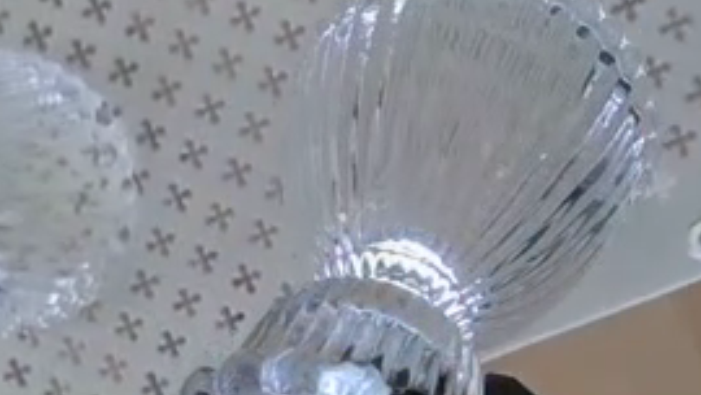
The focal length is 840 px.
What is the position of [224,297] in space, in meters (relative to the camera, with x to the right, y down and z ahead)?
(-0.030, 0.024, 0.202)

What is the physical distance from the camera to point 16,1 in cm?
20.7

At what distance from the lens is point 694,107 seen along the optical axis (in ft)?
0.621

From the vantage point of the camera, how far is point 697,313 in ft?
1.114

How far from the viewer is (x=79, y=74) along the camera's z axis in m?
0.205

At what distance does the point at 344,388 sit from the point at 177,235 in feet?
0.390

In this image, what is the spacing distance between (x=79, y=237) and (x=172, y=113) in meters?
0.037

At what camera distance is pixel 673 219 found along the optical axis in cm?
19.0

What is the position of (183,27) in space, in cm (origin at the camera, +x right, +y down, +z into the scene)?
(-3.9, -3.9, 20.3)

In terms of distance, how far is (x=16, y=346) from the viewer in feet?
0.683

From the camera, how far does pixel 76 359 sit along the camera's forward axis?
207 millimetres

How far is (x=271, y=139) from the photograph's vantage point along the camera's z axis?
0.659 feet

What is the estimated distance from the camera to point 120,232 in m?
0.204

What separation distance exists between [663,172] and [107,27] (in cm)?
13.3

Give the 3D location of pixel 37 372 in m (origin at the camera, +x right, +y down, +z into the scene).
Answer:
(-0.078, 0.044, 0.208)

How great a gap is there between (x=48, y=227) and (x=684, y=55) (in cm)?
14.9

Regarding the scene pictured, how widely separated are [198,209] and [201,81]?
30 millimetres
